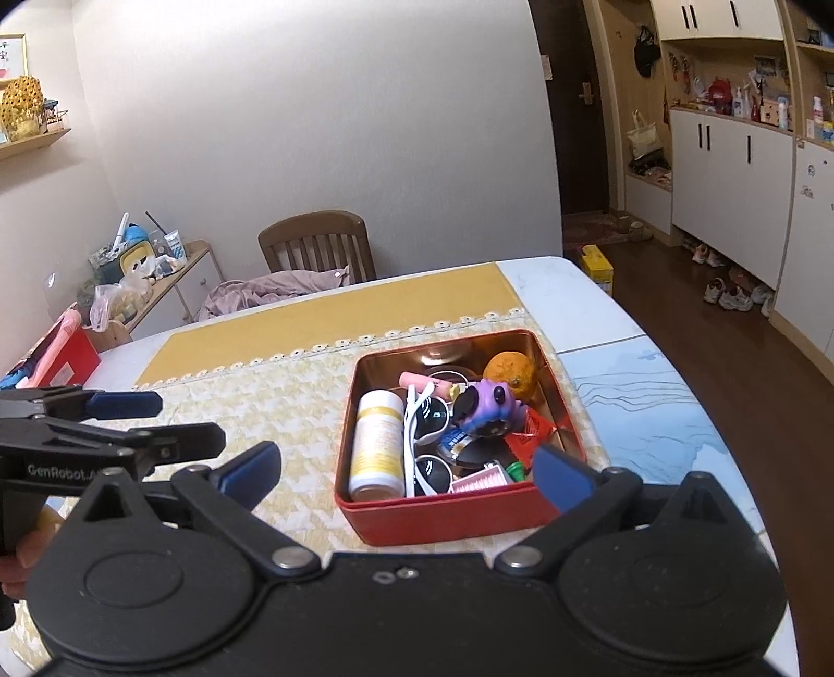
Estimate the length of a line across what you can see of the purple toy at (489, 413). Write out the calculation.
Real size ≈ 4.5 cm
Edges: (487, 436), (492, 381)
Size in the image = √((492 − 487)² + (436 − 381)²) = 55 px
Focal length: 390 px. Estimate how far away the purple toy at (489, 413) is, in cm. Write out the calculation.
Depth = focal length × real size / size in the image = 390 × 4.5 / 55 = 31.9 cm
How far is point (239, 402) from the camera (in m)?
0.48
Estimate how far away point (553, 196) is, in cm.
125.1
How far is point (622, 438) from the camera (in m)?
0.32
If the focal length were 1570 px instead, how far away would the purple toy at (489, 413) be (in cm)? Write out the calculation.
Depth = focal length × real size / size in the image = 1570 × 4.5 / 55 = 128.5 cm
